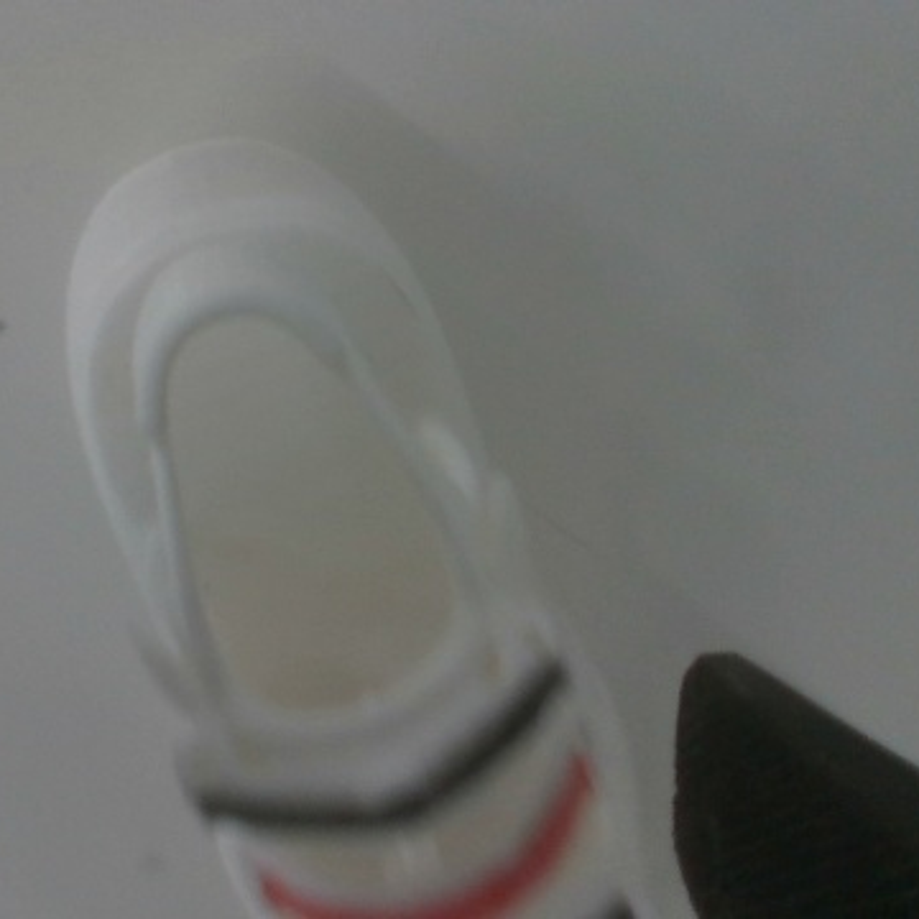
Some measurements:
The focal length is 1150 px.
Input: What horizontal-and-vertical displacement aligns the gripper with the shoe near <302, 511>? (in meters)
Output: 0.005 meters left; 0.004 meters up
Input: Find the depth of the shoe near <302, 511>. (in meters)
Output: approx. 0.162 meters
